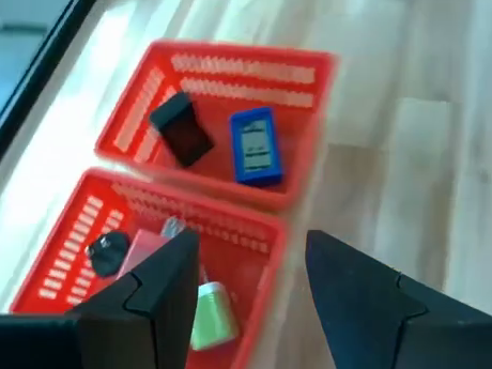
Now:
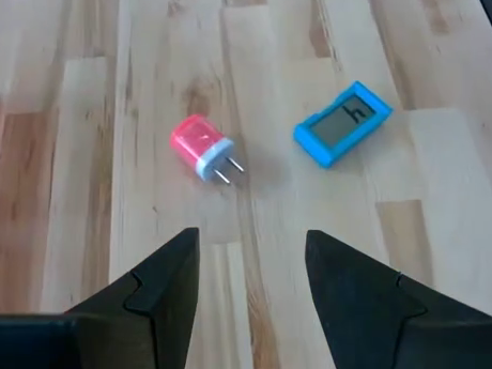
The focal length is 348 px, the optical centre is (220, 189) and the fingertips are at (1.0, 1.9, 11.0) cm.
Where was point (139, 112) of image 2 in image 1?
[491, 177]
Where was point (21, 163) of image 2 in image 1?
[340, 199]
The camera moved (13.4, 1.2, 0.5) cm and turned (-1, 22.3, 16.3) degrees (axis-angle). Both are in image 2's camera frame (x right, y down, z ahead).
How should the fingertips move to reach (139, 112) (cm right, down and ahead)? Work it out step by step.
Same point in image 1: (491, 177)
Lens distortion: small
Corrected for the turn = (491, 177) rotated by (1, -22.3, -16.3) degrees = (307, 128)
Disparity in x = 307 - 139 = 168 px
Pixels from centre = 307 - 220 = 87 px
Depth = (focal length * move right - pixels from centre * move ahead) / disparity = (348 * 13.4 - 87 * 0.5) / 168 = (4663.2 - 43.5) / 168 = 4619.7 / 168 = 27.5 cm
Right of the camera = (x - centre x) * depth / focal length = (139 - 220) * 27.5 / 348 = -6.4 cm
Down from the camera = (y - centre y) * depth / focal length = (112 - 189) * 27.5 / 348 = -6.1 cm
From the fingertips = (right, down, depth) - fingertips = (-6.4, -6.1, 27.5) - (1.0, 1.9, 11.0) = (-7.4, -8.0, 16.5) cm
Between the fingers? no
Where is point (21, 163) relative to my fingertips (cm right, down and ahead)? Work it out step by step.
Same point in image 1: (340, 199)
Lens distortion: small
Corrected for the turn = (340, 199) rotated by (1, -22.3, -16.3) degrees = (199, 179)
Disparity in x = 199 - 21 = 178 px
Pixels from centre = 199 - 220 = -21 px
Depth = (focal length * move right - pixels from centre * move ahead) / disparity = (348 * 13.4 - (-21) * 0.5) / 178 = (4663.2 - (-10.5)) / 178 = 4673.7 / 178 = 26.3 cm
Right of the camera = (x - centre x) * depth / focal length = (21 - 220) * 26.3 / 348 = -15.0 cm
Down from the camera = (y - centre y) * depth / focal length = (163 - 189) * 26.3 / 348 = -2.0 cm
From the fingertips = (right, down, depth) - fingertips = (-15.0, -2.0, 26.3) - (1.0, 1.9, 11.0) = (-16.0, -3.9, 15.3) cm
Between the fingers? no
